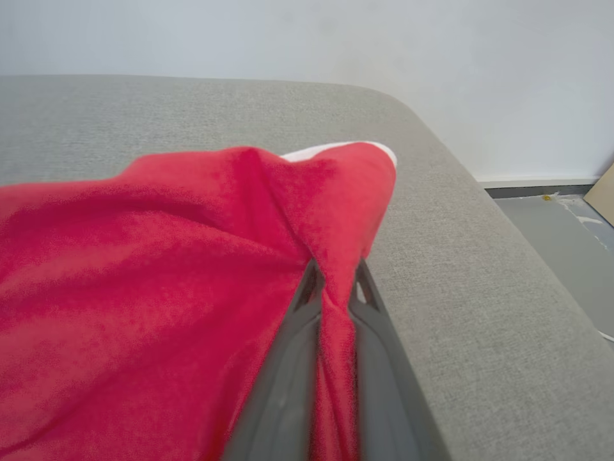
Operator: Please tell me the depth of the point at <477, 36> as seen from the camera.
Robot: Roughly 0.514 metres.
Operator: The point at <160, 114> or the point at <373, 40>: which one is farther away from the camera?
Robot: The point at <373, 40> sits farther back.
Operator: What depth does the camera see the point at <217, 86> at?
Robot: Close to 0.342 metres.
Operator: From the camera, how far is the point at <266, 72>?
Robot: About 0.517 metres.
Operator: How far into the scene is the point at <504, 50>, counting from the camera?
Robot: Around 0.533 metres.
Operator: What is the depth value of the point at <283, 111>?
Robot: That's 0.316 metres.
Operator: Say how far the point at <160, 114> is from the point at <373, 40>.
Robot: Somewhere around 0.381 metres.
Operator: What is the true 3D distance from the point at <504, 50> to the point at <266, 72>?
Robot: Approximately 0.421 metres.
